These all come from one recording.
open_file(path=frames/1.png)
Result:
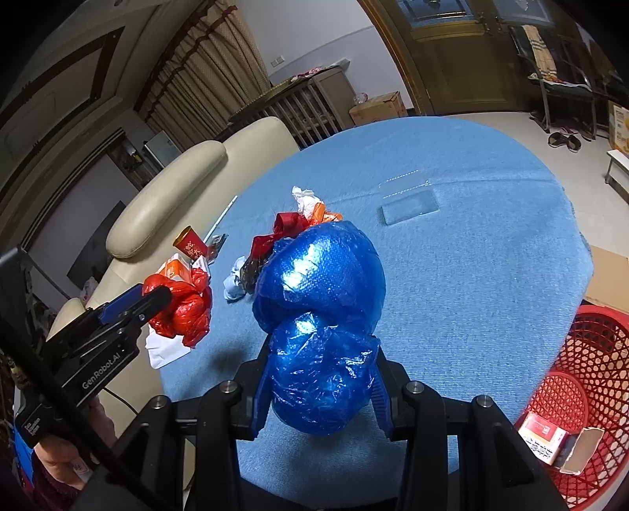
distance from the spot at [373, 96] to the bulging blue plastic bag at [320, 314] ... 2.70 metres
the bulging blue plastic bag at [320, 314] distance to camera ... 0.09 metres
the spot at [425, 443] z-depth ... 0.05 metres
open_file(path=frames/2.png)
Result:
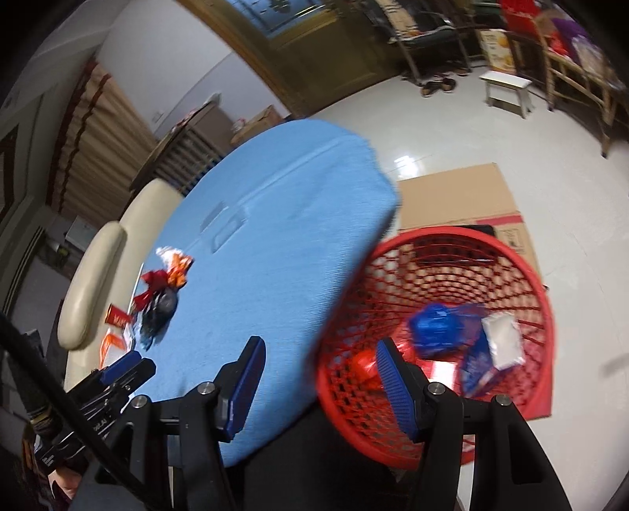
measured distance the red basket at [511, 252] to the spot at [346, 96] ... 2.63 metres
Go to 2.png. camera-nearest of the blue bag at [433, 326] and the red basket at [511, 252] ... the red basket
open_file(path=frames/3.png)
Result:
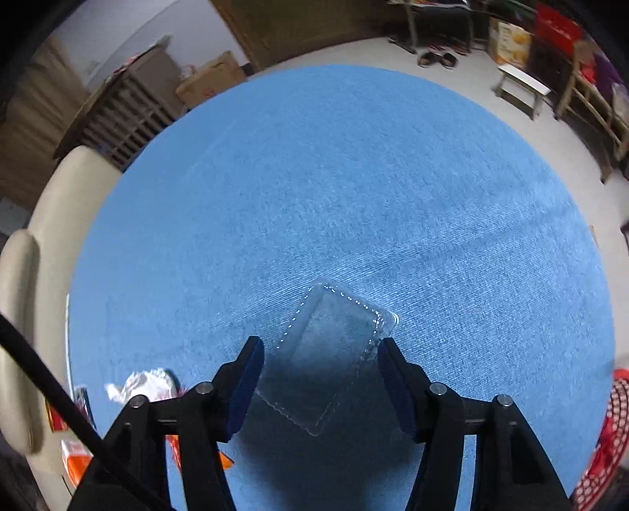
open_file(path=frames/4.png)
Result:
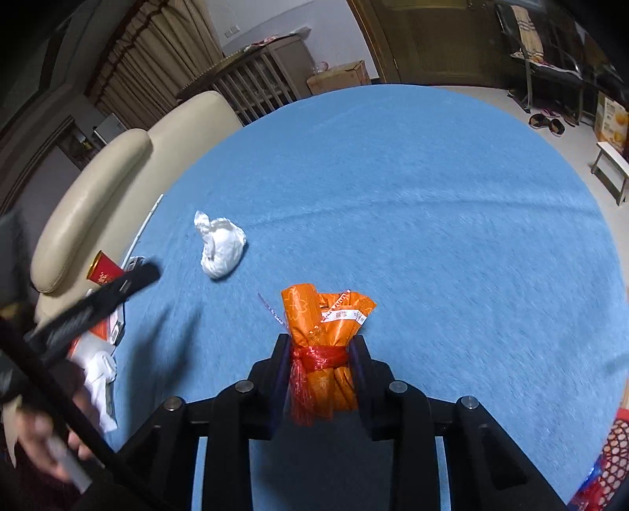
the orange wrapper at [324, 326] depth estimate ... 0.12 metres
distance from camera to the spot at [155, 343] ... 0.25 metres
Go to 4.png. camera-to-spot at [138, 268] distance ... 0.14 metres
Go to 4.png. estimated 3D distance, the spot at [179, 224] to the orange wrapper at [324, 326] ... 0.38 metres
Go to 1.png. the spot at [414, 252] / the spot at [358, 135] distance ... 0.51 metres
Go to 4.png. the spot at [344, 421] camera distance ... 0.13 metres
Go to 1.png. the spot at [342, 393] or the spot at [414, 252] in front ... the spot at [342, 393]
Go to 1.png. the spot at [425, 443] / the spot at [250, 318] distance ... 0.31 metres
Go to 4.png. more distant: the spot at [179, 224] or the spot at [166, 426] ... the spot at [179, 224]
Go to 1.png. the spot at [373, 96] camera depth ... 1.94 metres
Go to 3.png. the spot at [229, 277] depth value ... 0.19 metres
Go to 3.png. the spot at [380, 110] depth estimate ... 0.20 metres
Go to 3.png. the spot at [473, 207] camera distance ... 0.15 metres
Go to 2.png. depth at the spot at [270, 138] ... 0.54 metres
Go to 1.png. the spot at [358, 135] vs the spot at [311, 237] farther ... the spot at [358, 135]
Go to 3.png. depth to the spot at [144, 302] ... 0.22 metres
